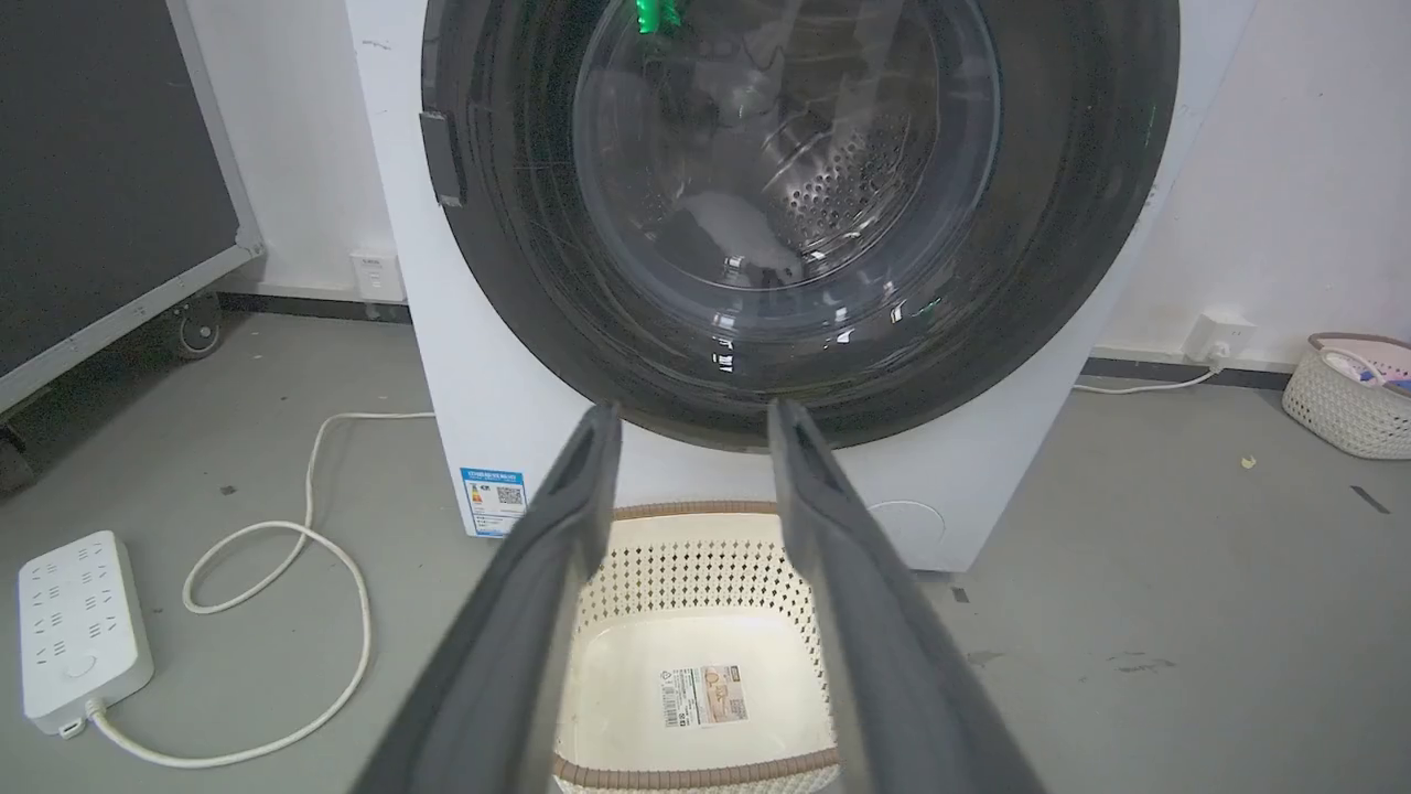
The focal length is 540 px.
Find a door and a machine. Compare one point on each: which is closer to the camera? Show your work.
Door: at (1058, 220), depth ≈ 35.7 cm
Machine: at (485, 420), depth ≈ 54.2 cm
Compare the depths: 35.7 < 54.2
Closer: door
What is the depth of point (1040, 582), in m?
0.679
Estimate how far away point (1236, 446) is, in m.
0.927
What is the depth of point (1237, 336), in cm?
100.9
